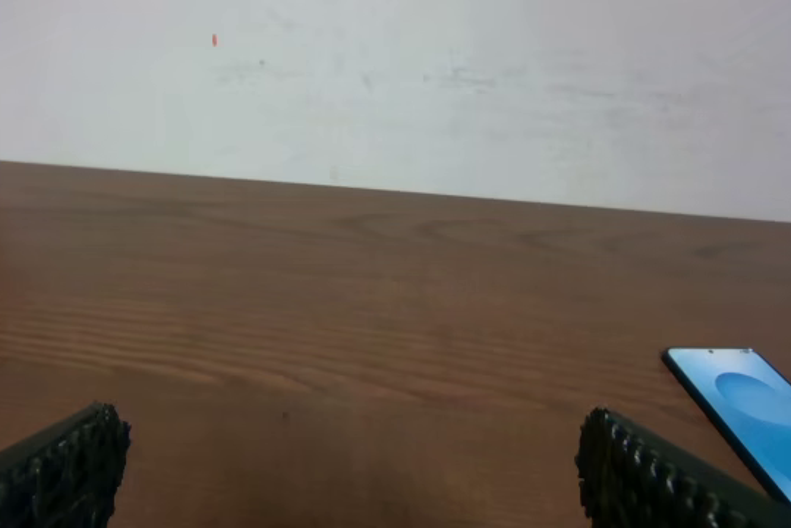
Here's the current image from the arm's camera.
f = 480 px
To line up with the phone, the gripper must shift right.
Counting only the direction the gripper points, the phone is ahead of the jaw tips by 17 centimeters.
